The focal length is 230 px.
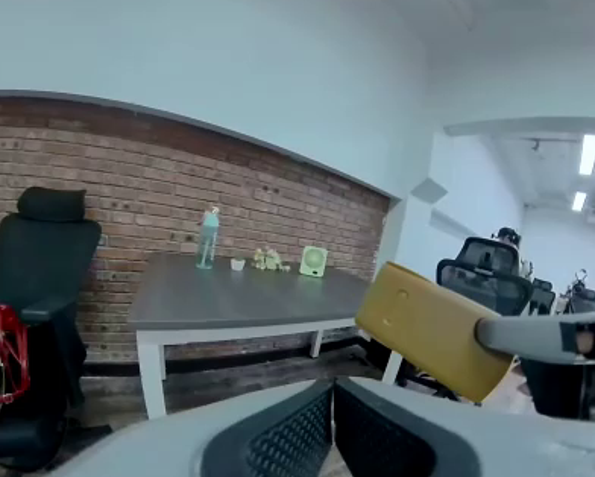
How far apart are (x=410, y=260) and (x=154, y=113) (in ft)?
7.01

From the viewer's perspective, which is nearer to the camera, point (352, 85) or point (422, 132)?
point (352, 85)

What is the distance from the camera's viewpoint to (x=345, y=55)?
1382mm

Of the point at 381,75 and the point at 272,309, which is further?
the point at 381,75

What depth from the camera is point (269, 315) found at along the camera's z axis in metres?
0.64

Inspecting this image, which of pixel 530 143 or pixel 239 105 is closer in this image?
pixel 239 105

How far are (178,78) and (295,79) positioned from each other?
2.105ft

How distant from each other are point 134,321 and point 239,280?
1.635 feet

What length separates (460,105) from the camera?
1.58m

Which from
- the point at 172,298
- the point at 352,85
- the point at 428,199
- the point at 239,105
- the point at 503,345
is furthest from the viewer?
the point at 428,199

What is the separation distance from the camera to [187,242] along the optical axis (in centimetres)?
124.6

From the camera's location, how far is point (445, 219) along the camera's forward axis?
7.776ft

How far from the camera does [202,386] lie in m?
1.22

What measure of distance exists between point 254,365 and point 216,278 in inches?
39.08

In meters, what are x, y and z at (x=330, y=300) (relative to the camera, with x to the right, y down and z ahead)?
(0.126, 0.245, 0.881)

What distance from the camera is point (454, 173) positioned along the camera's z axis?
2283 mm

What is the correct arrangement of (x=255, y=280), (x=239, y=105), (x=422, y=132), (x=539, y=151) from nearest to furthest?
(x=255, y=280) < (x=239, y=105) < (x=422, y=132) < (x=539, y=151)

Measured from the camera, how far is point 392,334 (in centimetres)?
19.6

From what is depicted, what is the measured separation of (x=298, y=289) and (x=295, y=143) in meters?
0.85

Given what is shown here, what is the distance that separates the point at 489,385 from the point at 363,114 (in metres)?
1.77

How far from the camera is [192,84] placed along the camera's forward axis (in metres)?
1.01

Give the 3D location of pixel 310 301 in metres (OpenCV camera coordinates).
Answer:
(0.044, 0.232, 0.822)

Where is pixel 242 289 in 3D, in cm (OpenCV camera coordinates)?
(-20.6, 18.3, 83.2)
